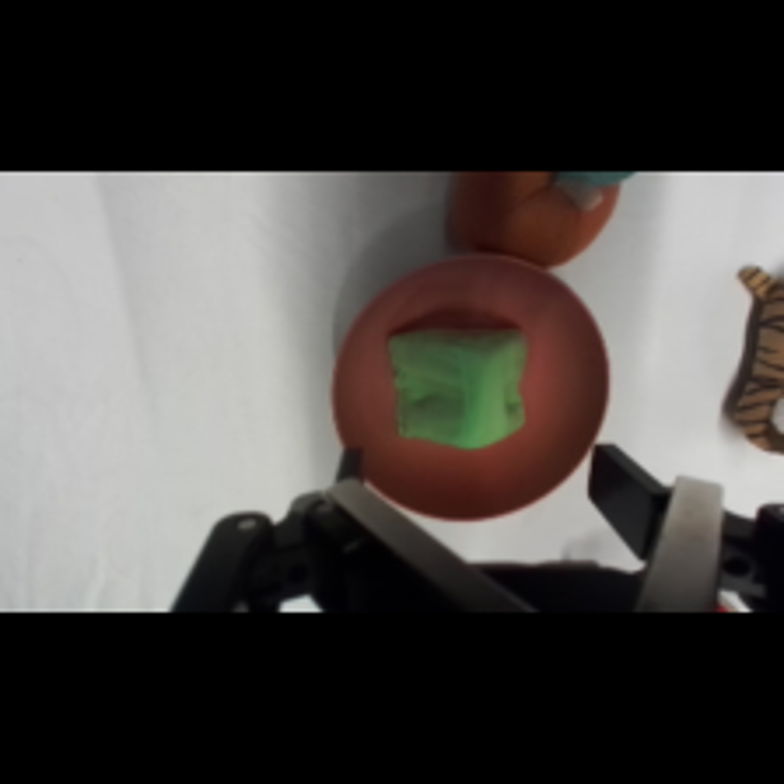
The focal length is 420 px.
Would you mind estimating how wide the green triangle is? approximately 8.5 cm
